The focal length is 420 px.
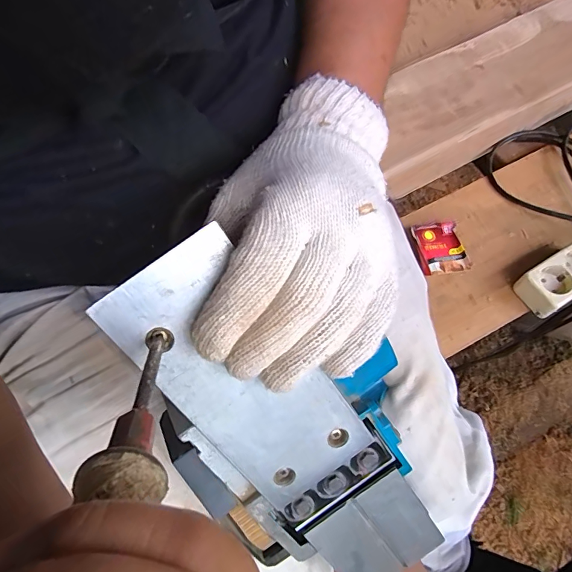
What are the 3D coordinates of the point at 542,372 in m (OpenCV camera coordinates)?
(0.904, 0.308, 1.452)

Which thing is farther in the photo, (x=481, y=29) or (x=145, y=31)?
(x=481, y=29)

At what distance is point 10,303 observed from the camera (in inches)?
12.02

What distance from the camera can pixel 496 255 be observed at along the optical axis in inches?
22.09

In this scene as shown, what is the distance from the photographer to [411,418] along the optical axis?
0.330 metres

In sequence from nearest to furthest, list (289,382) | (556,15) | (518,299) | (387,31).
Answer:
1. (289,382)
2. (387,31)
3. (518,299)
4. (556,15)

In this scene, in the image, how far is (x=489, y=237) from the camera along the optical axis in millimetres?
573

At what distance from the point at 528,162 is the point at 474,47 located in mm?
187

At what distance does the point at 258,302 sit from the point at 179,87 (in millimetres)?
114

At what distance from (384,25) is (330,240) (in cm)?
16.8

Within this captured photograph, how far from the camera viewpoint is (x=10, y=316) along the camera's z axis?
0.297 meters

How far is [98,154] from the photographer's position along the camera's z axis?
8.60 inches

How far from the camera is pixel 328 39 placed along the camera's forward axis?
256 millimetres

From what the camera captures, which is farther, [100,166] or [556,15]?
[556,15]

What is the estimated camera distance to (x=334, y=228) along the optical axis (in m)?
0.197

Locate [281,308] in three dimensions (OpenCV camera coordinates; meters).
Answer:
(-0.002, 0.011, 0.194)

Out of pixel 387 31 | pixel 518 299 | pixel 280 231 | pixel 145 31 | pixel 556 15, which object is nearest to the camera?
pixel 145 31

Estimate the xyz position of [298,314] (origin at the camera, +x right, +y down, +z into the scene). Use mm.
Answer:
(6, 14, 193)

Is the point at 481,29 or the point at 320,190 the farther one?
the point at 481,29

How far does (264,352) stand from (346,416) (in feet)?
0.269

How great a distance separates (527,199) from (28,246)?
603mm

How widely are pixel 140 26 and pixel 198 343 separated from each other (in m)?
0.125

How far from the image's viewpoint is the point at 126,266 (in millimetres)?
284
